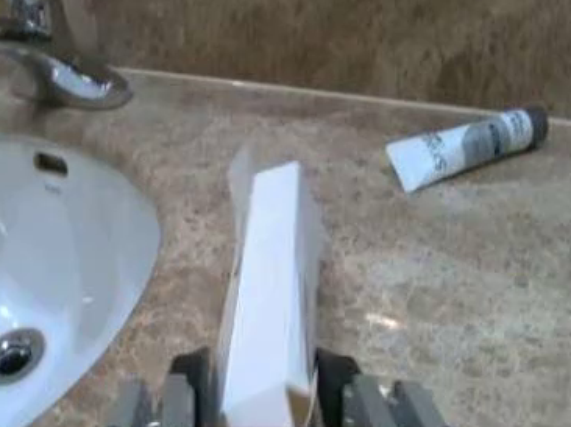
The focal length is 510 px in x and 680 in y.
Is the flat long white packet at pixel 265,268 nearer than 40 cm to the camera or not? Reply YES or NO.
YES
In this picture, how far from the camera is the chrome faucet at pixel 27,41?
approx. 44.5 cm
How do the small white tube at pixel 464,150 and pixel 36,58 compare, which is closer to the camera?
the small white tube at pixel 464,150
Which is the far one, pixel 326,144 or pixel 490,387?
pixel 326,144
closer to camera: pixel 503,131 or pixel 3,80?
pixel 503,131
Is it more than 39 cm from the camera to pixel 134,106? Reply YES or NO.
YES
